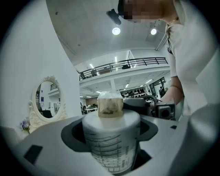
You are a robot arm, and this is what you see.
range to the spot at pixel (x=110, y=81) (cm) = 318
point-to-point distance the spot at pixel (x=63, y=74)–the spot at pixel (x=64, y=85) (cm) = 24
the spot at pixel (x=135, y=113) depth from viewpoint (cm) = 8
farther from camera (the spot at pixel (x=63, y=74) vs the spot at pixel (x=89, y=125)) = spot at pixel (x=63, y=74)
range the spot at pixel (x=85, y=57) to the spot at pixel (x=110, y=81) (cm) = 337
